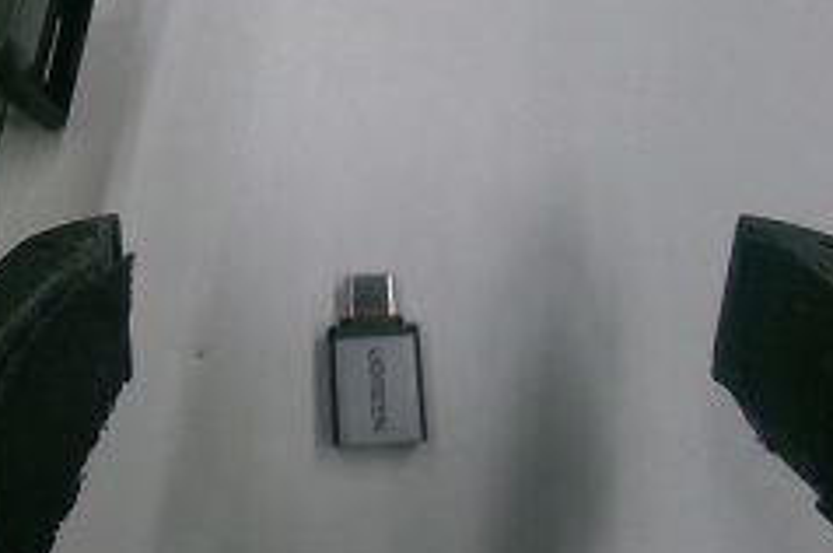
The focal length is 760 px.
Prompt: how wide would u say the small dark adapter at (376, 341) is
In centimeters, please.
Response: Approximately 1.4 cm.

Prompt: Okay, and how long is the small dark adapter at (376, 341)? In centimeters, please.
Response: Looks like 2.7 cm.

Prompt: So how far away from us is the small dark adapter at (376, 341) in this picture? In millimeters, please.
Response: Somewhere near 119 mm.

